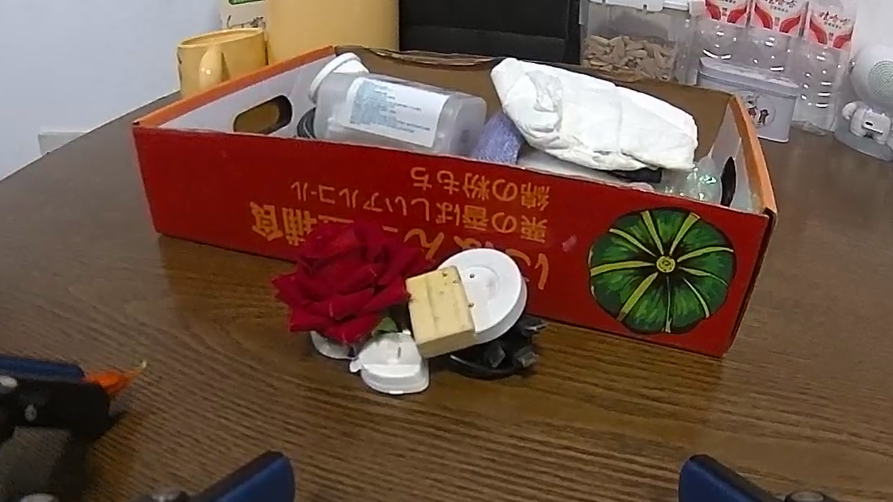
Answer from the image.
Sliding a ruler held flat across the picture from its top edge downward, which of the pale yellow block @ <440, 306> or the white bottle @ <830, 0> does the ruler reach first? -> The white bottle.
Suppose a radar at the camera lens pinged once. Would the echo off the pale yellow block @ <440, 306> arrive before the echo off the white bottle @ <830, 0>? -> Yes.
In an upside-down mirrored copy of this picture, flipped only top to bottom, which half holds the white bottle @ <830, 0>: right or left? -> Right.
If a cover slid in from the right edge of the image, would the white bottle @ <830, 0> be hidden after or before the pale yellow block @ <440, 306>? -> Before.
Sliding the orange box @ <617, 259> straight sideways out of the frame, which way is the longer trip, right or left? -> Left.
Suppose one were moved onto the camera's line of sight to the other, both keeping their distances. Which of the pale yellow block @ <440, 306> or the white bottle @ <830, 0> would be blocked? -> The white bottle.
